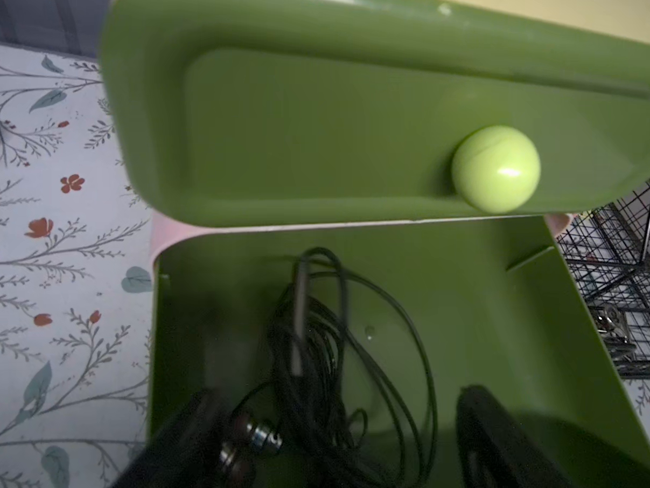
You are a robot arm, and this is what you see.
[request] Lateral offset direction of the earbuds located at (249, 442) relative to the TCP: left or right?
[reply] left
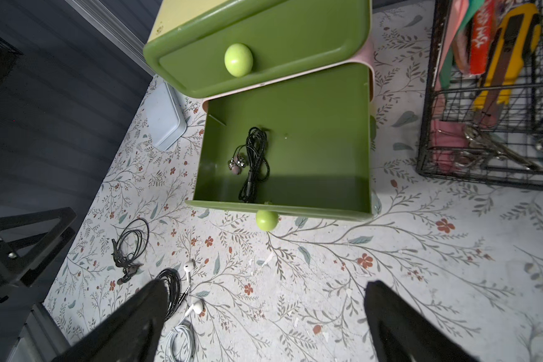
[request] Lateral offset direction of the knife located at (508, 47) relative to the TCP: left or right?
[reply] right
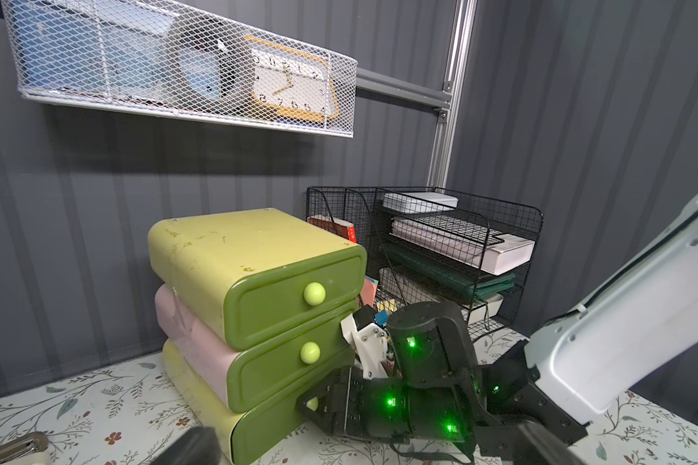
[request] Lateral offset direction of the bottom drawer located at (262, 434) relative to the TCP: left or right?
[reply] left
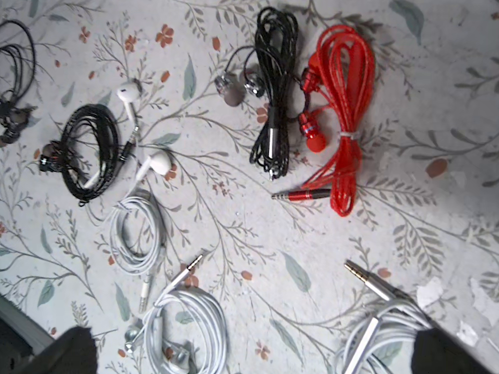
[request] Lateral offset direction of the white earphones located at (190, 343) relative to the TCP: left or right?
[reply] left
